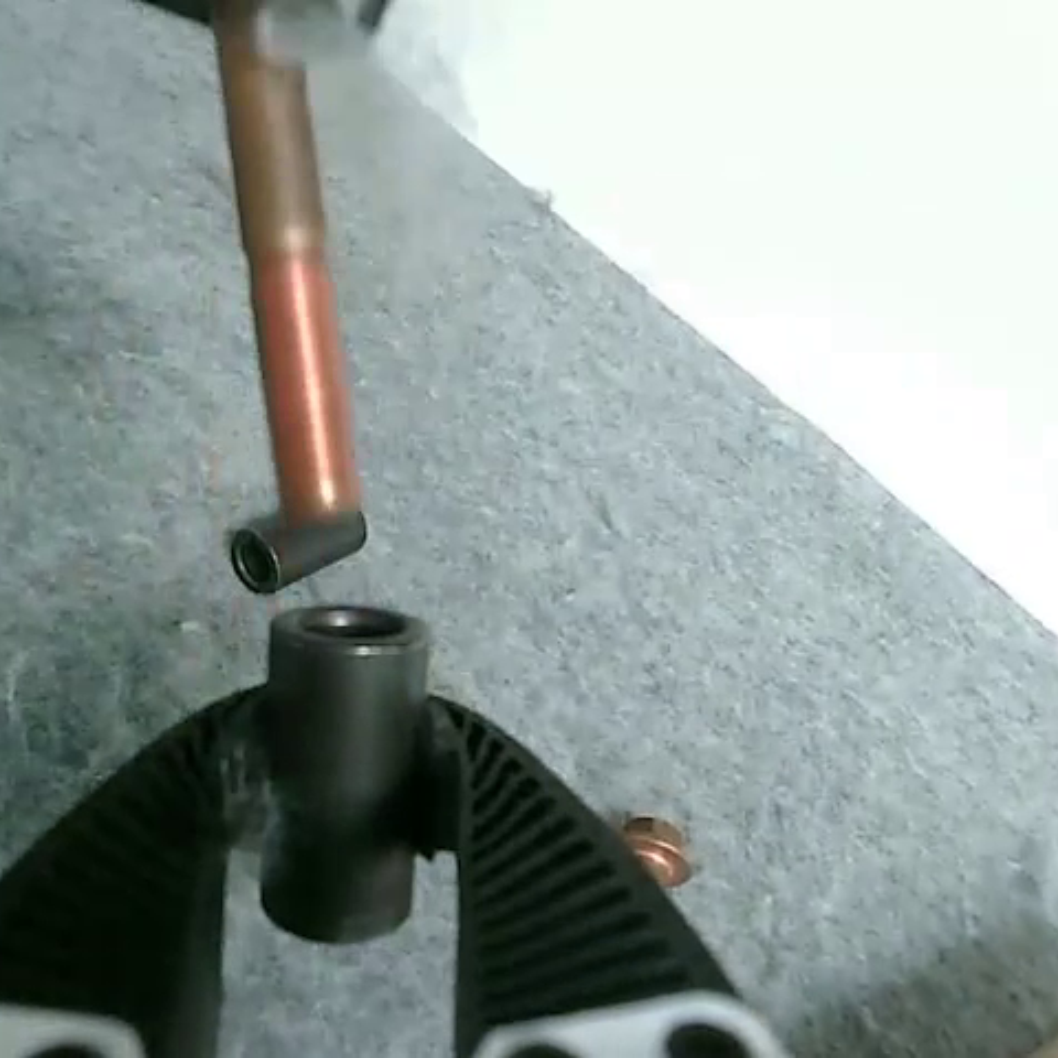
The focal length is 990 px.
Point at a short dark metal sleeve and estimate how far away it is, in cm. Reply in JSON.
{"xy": [344, 693], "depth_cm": 11.3}
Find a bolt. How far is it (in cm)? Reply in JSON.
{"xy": [660, 843], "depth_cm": 23.3}
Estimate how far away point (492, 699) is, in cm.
25.8
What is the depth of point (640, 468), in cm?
36.2
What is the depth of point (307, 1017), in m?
0.187
